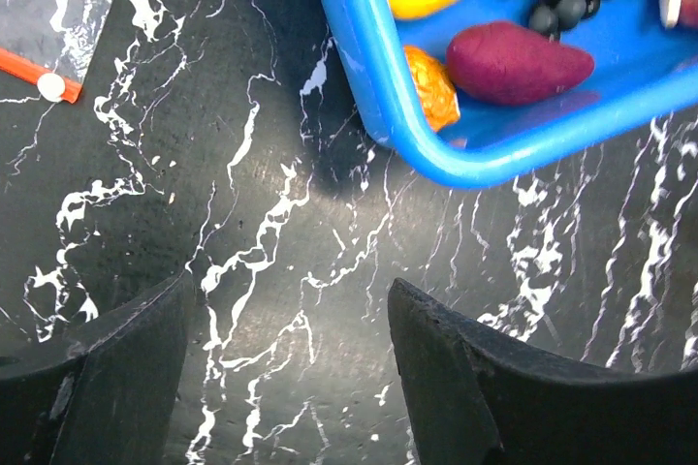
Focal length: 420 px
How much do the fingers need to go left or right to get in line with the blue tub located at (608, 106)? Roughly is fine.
Right: 15 centimeters
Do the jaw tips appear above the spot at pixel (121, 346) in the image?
Yes
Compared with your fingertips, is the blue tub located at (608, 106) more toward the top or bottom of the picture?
Top
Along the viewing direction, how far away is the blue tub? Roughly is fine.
About 20 centimeters
